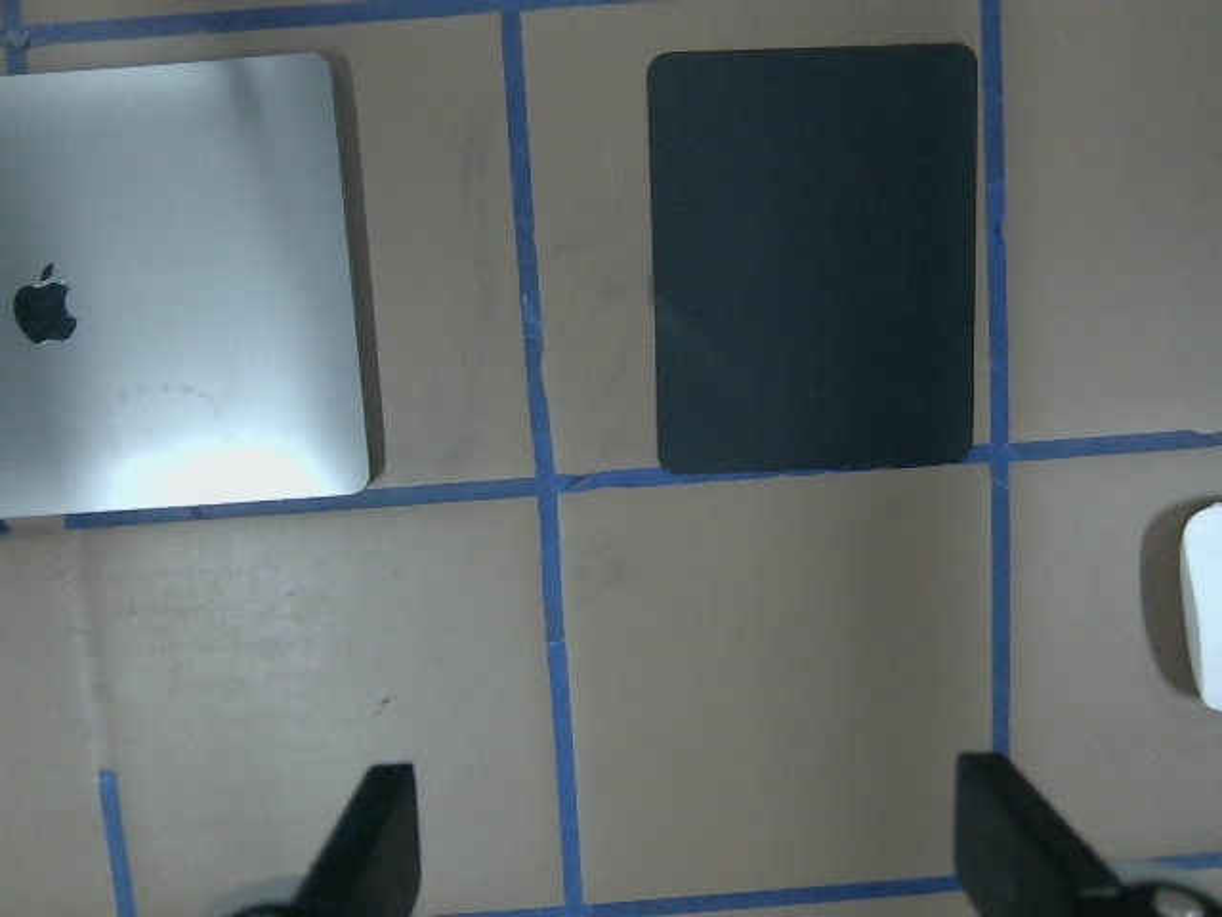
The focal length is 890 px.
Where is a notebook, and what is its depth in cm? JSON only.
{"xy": [180, 363], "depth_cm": 44.3}
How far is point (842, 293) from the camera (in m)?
0.448
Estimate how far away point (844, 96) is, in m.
0.437
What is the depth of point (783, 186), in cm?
44.1
